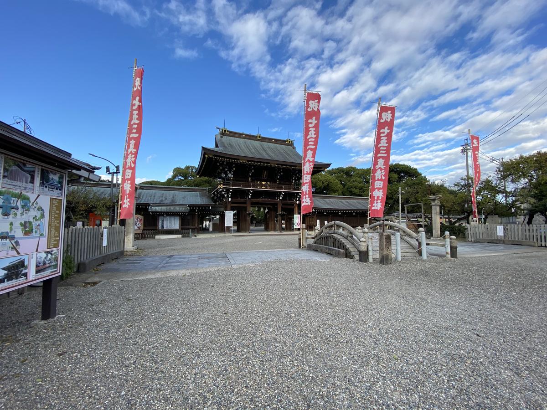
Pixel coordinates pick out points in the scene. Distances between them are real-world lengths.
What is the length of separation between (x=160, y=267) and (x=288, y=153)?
2307 centimetres

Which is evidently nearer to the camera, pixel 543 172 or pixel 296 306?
pixel 296 306

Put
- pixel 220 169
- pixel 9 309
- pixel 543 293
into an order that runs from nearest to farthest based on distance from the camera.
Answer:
pixel 9 309
pixel 543 293
pixel 220 169

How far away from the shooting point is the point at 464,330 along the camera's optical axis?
306cm

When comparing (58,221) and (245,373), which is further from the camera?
(58,221)

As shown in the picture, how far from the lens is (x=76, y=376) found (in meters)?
2.14

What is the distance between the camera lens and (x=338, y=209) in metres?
26.5

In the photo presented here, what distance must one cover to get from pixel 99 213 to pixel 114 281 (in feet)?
41.2

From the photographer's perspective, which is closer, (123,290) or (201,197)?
(123,290)

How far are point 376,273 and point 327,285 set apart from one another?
196cm

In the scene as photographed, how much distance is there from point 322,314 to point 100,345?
2740mm

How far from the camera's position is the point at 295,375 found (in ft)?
7.04

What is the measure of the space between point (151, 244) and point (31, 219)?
12.5 meters

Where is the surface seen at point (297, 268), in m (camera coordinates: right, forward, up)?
(0.67, 6.71, -1.75)

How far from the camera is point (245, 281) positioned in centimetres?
543

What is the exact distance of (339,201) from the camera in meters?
28.6

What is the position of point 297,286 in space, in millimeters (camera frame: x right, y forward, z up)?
(498, 4969, -1672)

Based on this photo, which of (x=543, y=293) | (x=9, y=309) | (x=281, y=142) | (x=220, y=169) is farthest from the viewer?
(x=281, y=142)

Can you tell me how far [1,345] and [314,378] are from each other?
3336 mm

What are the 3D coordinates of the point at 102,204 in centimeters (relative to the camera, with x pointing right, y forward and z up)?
(-1085, 1545, 4)

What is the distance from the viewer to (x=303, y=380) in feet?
6.80

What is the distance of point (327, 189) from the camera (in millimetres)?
40375

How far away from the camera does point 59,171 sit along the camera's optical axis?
10.8 ft
